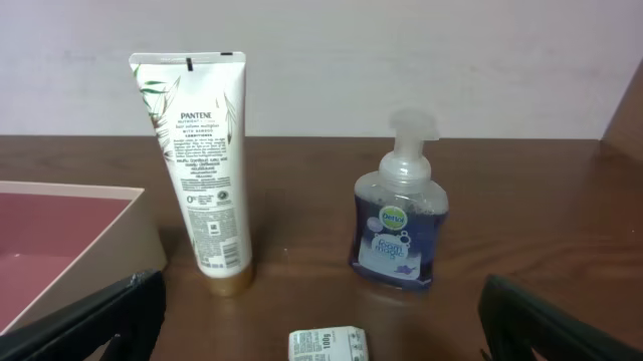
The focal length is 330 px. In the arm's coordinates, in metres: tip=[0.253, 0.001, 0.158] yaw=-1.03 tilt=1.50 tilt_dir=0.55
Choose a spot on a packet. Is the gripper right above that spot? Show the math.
Packet: at (328, 346)
Going straight down, the gripper lands: below the image
Gap right in the image ≈ 0.001 m
Gap up in the image ≈ 0.078 m
Image right, in the arm's axes = (cos(yaw), sin(yaw)) = (cos(-1.03), sin(-1.03)) = (0.515, -0.857)
Image up, in the arm's axes = (-sin(yaw), cos(yaw)) = (0.857, 0.515)
Move = gap right × image right + gap up × image up = 0.001 × (0.515, -0.857) + 0.078 × (0.857, 0.515) = (0.067, 0.039) m
Target = tip + move = (0.253, 0.001) + (0.067, 0.039) = (0.320, 0.040) m
Length of the move = √(0.067² + 0.039²) = 0.078 m
Lined up (within 0.02 m)? 0.078 ≥ 0.02, so no
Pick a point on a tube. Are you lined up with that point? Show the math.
Tube: at (204, 170)
Going straight down, the gripper lands: below the image
Gap right in the image ≈ -0.088 m
Gap up in the image ≈ 0.149 m
Image right, in the arm's axes = (cos(yaw), sin(yaw)) = (cos(-1.03), sin(-1.03)) = (0.515, -0.857)
Image up, in the arm's axes = (-sin(yaw), cos(yaw)) = (0.857, 0.515)
Move = gap right × image right + gap up × image up = -0.088 × (0.515, -0.857) + 0.149 × (0.857, 0.515) = (0.082, 0.152) m
Target = tip + move = (0.253, 0.001) + (0.082, 0.152) = (0.335, 0.153) m
Length of the move = √(0.082² + 0.152²) = 0.173 m
Lined up (within 0.02 m)? 0.173 ≥ 0.02, so no
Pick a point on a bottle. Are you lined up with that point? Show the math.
Bottle: at (400, 225)
Going straight down, the gripper lands: below the image
Gap right in the image ≈ 0.065 m
Gap up in the image ≈ 0.158 m
Image right, in the arm's axes = (cos(yaw), sin(yaw)) = (cos(-1.03), sin(-1.03)) = (0.515, -0.857)
Image up, in the arm's axes = (-sin(yaw), cos(yaw)) = (0.857, 0.515)
Move = gap right × image right + gap up × image up = 0.065 × (0.515, -0.857) + 0.158 × (0.857, 0.515) = (0.169, 0.026) m
Target = tip + move = (0.253, 0.001) + (0.169, 0.026) = (0.422, 0.027) m
Length of the move = √(0.169² + 0.026²) = 0.171 m
Lined up (within 0.02 m)? 0.171 ≥ 0.02, so no
